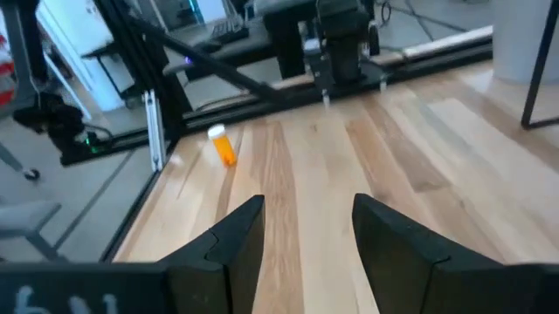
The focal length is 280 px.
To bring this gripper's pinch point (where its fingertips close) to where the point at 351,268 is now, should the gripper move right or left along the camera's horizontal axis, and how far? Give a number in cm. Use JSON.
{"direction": "right", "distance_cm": 5.1}

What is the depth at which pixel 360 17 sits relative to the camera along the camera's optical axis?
1.505 feet

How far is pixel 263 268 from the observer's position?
0.278 metres

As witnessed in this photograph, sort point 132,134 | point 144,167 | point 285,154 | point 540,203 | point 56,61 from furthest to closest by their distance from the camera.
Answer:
point 56,61
point 132,134
point 144,167
point 285,154
point 540,203

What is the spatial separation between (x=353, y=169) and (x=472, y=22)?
3472 mm

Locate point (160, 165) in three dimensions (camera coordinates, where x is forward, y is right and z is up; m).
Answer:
(0.501, -0.218, -0.012)

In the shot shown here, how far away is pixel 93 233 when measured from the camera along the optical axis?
1.307 ft

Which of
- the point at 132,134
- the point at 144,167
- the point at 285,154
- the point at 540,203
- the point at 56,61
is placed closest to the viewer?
the point at 540,203

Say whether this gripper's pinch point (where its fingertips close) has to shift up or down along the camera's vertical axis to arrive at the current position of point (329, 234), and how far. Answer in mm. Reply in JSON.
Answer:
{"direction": "down", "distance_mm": 59}

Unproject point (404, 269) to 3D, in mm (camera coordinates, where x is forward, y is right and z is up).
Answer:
(68, 30, -27)

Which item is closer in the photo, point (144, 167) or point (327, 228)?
point (327, 228)

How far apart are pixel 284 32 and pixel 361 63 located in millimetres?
385

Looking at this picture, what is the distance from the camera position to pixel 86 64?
3.546 metres

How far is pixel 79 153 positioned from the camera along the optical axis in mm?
601

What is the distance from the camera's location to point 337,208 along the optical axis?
1.034ft

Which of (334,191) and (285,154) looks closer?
(334,191)

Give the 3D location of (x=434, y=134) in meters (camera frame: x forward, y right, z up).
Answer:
(0.375, 0.204, 0.032)

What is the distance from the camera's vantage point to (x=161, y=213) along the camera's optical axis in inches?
15.57

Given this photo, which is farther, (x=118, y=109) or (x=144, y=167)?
(x=118, y=109)

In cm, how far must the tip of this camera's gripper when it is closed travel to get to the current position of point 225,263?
5.6

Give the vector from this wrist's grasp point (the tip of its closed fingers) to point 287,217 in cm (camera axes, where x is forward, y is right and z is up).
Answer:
(21.6, -0.4, -5.0)

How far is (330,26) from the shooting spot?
466 millimetres

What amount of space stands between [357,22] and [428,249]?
475 millimetres

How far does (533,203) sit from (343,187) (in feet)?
0.583

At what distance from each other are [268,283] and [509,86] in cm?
44.9

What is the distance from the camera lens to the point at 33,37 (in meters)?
0.535

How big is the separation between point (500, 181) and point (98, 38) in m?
4.423
